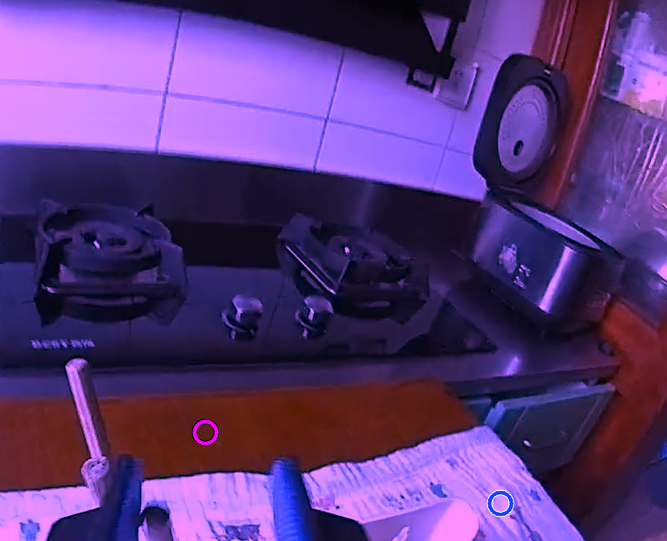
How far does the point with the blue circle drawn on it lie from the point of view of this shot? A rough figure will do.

It's about 516mm away.

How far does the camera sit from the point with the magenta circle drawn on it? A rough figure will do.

About 495mm.

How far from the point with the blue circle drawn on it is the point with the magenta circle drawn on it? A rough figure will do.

Roughly 311mm in a straight line.

